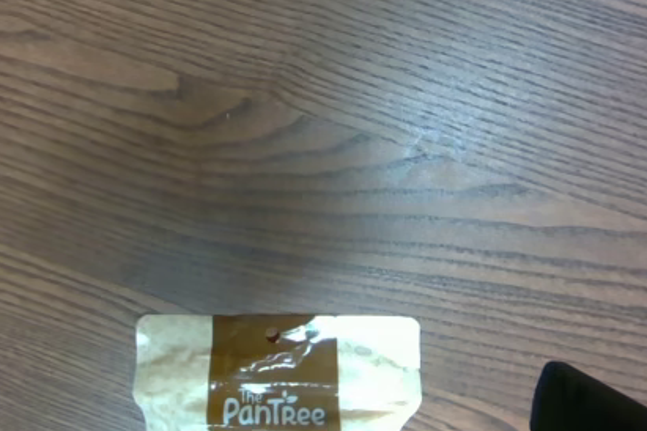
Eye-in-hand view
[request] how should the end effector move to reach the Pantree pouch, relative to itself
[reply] 1 cm right, then 14 cm down, then 13 cm forward
